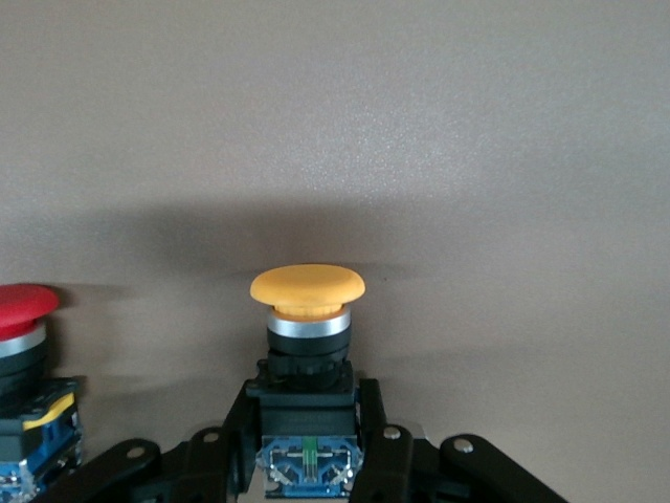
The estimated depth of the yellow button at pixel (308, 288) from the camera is 0.139 m.
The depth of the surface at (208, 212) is 0.156 m.
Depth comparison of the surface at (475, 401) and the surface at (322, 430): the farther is the surface at (475, 401).
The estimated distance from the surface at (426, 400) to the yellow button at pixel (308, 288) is 0.076 m.
